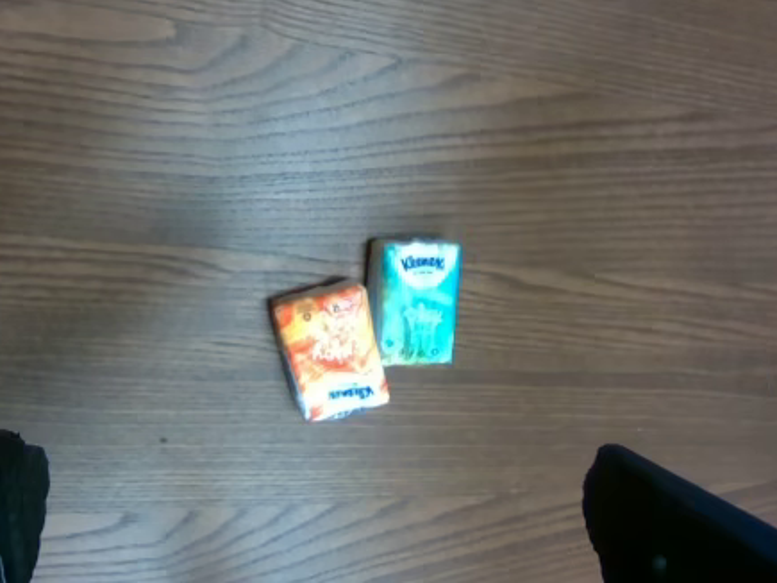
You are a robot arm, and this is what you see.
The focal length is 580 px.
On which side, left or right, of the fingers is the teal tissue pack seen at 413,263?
Right
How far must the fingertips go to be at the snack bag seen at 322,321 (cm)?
23.0 cm
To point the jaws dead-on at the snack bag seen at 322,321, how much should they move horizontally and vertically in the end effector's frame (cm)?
0.6 cm right and 10.0 cm down
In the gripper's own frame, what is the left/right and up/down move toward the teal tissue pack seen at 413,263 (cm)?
5.9 cm right and 7.6 cm down
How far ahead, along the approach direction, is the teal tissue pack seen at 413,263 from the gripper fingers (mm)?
230 mm
